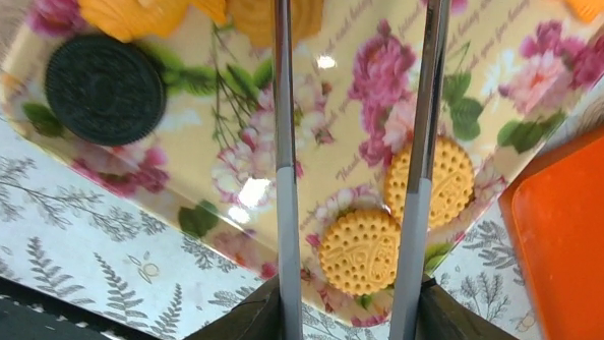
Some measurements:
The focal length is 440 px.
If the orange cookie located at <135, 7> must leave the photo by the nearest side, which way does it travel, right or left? left
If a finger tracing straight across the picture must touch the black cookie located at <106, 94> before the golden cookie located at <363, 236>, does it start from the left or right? left
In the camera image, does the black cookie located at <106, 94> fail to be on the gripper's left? no
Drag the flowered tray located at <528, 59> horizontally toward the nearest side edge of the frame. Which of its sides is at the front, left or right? right
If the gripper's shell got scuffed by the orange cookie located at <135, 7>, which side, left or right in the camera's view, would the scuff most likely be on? left
